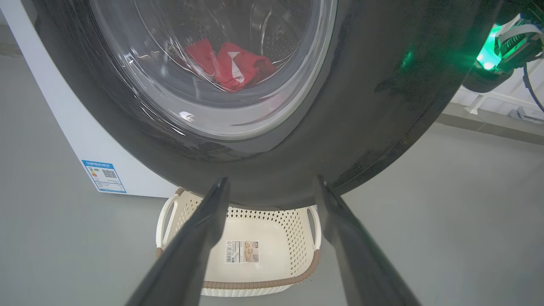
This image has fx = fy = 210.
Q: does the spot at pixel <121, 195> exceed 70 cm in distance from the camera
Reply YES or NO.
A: NO.
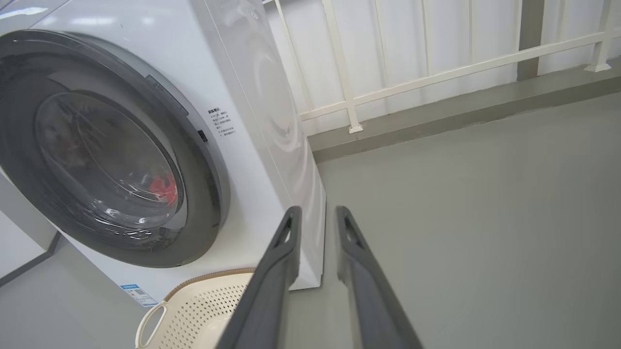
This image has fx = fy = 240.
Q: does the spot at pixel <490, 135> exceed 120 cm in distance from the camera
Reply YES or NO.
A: NO.
